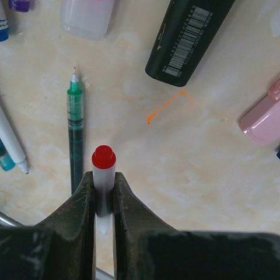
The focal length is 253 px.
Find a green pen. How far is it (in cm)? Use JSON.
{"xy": [74, 117], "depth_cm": 15.2}
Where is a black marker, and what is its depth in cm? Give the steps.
Location: (186, 35)
Endpoints: (163, 21), (208, 47)
Size in pixels = √((208 − 163)² + (47 − 21)²) = 52 px
Physical size ≈ 2.5 cm
Depth = focal length × physical size ÷ size in pixels = 253 × 2.5 ÷ 52 = 12.2 cm
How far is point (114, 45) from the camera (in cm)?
13.4
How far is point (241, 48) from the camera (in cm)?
13.0
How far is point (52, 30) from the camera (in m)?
0.131
